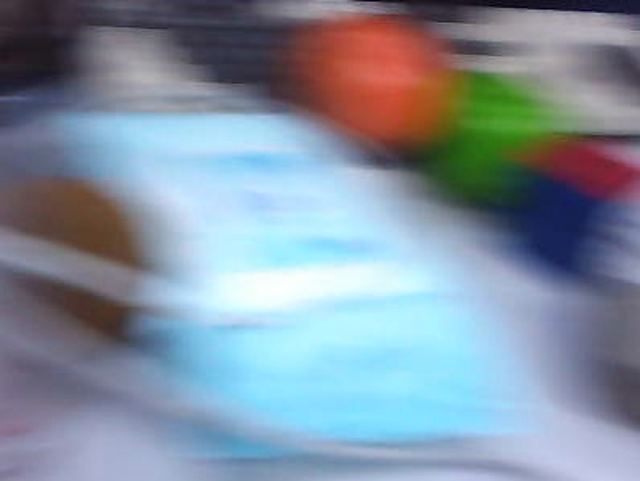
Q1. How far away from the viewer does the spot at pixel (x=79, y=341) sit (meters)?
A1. Approximately 0.262 meters.

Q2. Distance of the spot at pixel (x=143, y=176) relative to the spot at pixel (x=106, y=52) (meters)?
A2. It's about 0.147 meters.

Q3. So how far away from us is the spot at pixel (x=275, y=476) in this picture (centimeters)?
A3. The spot at pixel (x=275, y=476) sits about 25.7 centimeters away.

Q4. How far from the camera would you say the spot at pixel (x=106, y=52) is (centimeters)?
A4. Estimated at 43.8 centimeters.

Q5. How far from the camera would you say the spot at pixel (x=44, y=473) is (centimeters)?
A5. Somewhere near 24.5 centimeters.

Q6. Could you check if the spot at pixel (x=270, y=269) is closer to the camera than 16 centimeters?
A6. no

